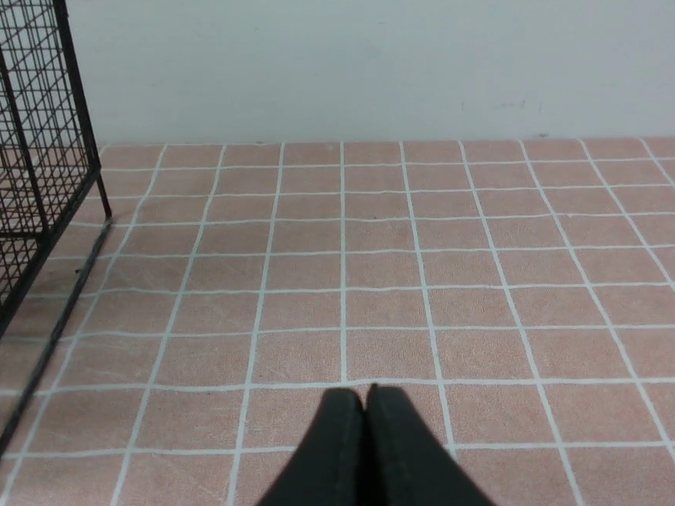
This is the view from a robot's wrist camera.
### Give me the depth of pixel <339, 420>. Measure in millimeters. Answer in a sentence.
Along the camera's viewing axis, pixel <339, 420> is 101 millimeters out.

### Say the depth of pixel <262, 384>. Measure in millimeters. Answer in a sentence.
In camera coordinates, pixel <262, 384> has a depth of 370 millimeters.

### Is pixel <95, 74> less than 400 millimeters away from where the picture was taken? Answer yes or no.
no

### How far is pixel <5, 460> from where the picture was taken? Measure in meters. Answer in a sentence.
Pixel <5, 460> has a depth from the camera of 0.331 meters.

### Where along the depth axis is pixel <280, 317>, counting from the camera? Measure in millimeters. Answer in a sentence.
Pixel <280, 317> sits 414 millimeters from the camera.

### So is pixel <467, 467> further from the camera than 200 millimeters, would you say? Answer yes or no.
yes

